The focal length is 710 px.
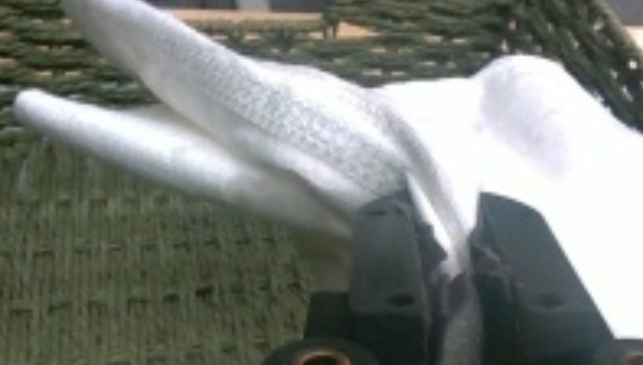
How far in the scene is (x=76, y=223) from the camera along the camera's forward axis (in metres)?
0.301

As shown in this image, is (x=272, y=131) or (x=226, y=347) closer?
(x=272, y=131)

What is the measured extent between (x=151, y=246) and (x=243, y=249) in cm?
3.7

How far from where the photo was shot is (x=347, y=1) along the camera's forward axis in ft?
1.004

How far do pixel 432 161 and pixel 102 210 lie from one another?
224mm

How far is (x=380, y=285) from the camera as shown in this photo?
0.084 m

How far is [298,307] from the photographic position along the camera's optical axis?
287mm

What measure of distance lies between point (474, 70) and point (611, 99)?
0.322ft

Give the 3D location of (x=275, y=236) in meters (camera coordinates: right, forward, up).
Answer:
(-0.019, 0.311, -0.024)

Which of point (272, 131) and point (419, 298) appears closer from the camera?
point (419, 298)

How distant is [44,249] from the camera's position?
0.289m

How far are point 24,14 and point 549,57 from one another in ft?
0.682

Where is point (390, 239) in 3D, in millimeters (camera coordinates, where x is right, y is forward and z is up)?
(9, 95, -8)

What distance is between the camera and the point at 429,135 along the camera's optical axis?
0.393 feet

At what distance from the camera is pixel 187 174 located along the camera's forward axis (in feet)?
0.434

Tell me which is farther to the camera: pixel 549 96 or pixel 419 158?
pixel 549 96

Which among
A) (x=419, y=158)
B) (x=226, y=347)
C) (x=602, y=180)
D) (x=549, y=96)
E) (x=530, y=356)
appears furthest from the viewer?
(x=226, y=347)

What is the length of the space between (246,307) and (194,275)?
0.026m

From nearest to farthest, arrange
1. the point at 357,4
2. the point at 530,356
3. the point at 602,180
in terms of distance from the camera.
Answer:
the point at 530,356 → the point at 602,180 → the point at 357,4

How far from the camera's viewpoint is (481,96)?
165 millimetres

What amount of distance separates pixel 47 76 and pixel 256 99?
0.206m

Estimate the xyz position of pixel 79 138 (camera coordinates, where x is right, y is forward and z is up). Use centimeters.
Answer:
(-4.4, 13.5, 0.8)

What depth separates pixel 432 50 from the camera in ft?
1.096
